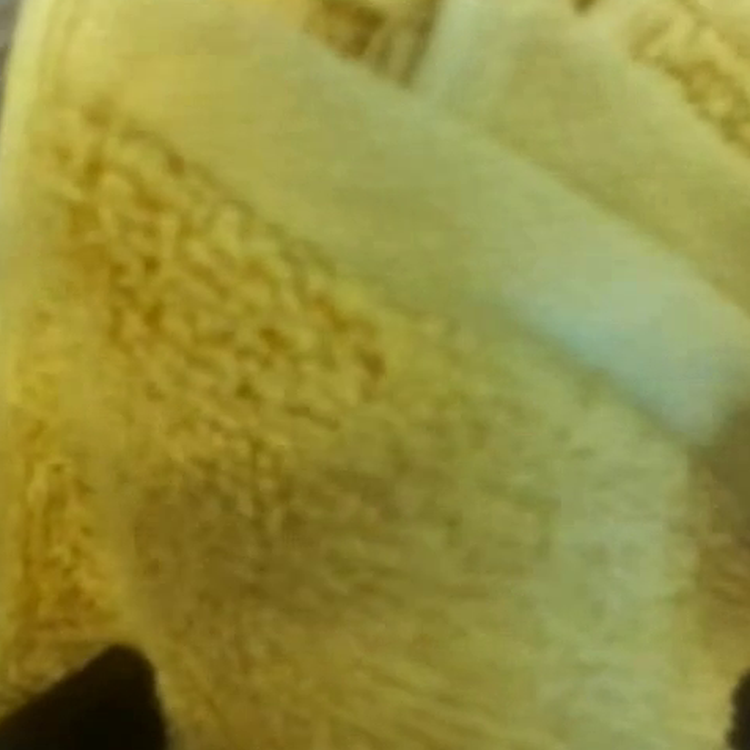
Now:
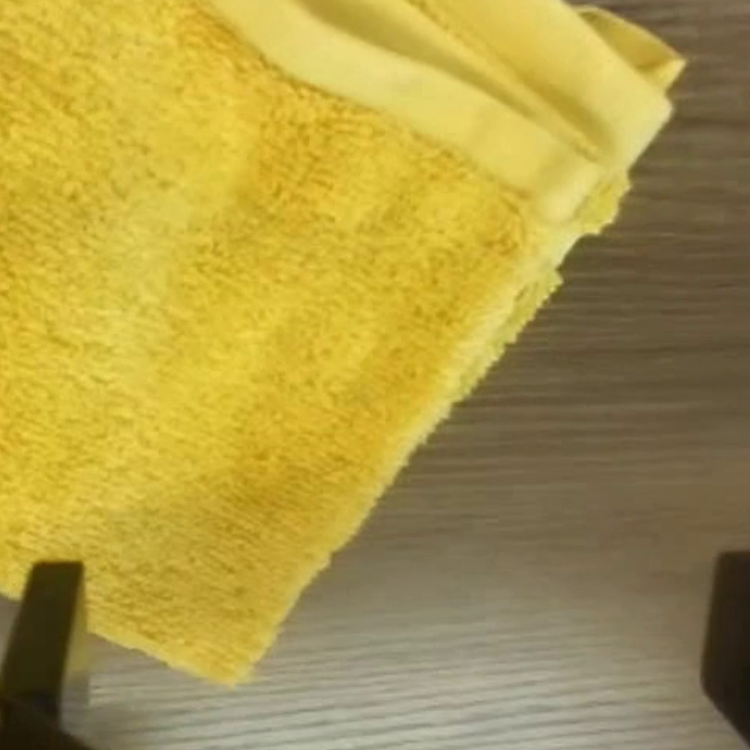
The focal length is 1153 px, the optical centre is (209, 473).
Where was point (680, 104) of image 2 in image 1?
out of view
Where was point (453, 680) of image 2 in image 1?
out of view
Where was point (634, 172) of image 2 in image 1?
out of view
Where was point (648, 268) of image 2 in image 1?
out of view
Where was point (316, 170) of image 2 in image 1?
out of view
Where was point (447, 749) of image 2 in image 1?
out of view
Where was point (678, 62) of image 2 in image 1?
out of view
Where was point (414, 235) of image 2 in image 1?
out of view
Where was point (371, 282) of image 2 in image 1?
out of view
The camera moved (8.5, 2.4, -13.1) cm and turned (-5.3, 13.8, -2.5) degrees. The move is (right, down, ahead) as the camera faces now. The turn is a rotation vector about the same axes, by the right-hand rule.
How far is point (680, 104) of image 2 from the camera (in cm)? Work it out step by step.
Same point in image 1: out of view, so can't triangulate
Depth ≈ 26.2 cm
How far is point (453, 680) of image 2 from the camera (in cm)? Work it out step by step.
Same point in image 1: out of view, so can't triangulate
Depth ≈ 32.5 cm
